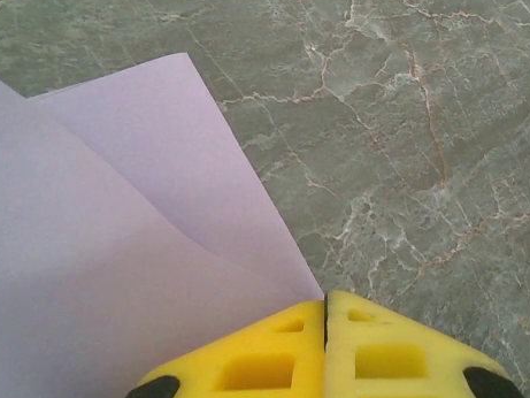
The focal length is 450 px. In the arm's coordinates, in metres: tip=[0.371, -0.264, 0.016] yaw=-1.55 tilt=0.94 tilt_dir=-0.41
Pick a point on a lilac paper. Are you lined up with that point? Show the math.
Lilac paper: at (147, 116)
Spot straight below the gripper: (321, 319)
Error right in the image ≈ -0.041 m
Error up in the image ≈ 0.040 m
Image right, in the arm's axes = (cos(yaw), sin(yaw)) = (cos(-1.55), sin(-1.55)) = (0.021, -1.000)
Image up, in the arm's axes = (-sin(yaw), cos(yaw)) = (1.000, 0.021)
Move = error right * image right + error up * image up = -0.041 * (0.021, -1.000) + 0.040 * (1.000, 0.021) = (0.039, 0.042) m
Target = tip + move = (0.371, -0.264) + (0.039, 0.042) = (0.410, -0.222) m
Length of the move = sqrt(0.039^2 + 0.042^2) = 0.057 m
Lined up (within 0.02 m)? 0.057 >= 0.02, so no
